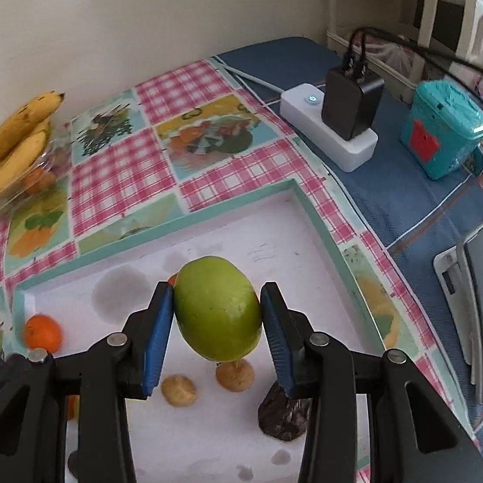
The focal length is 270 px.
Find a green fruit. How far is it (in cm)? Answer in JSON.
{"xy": [216, 305], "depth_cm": 10.6}
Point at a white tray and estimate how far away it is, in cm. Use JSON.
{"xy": [272, 236], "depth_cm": 22.2}
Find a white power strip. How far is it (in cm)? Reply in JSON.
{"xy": [301, 102], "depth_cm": 26.4}
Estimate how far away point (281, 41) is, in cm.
39.8
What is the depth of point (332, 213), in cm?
22.5
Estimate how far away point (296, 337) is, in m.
0.081
